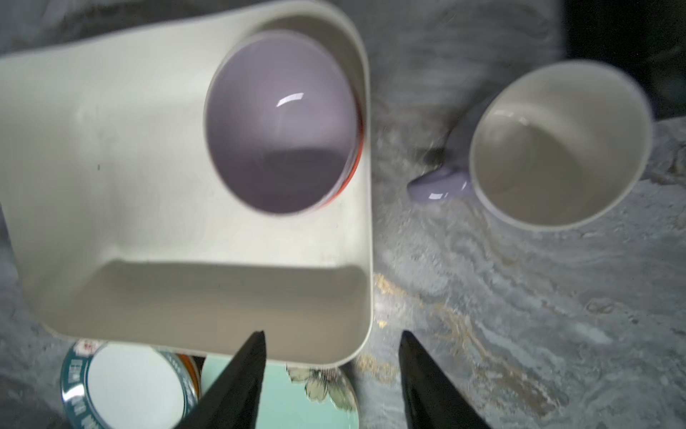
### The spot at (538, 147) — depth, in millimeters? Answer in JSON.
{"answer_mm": 209}

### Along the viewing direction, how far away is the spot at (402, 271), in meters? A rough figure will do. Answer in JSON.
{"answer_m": 0.25}

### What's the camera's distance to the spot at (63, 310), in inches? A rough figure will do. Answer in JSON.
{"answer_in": 11}

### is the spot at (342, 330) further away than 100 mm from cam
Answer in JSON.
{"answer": true}

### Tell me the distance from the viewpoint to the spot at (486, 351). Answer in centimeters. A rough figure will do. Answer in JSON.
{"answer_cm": 25}

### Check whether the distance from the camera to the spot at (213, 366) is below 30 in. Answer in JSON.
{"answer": true}

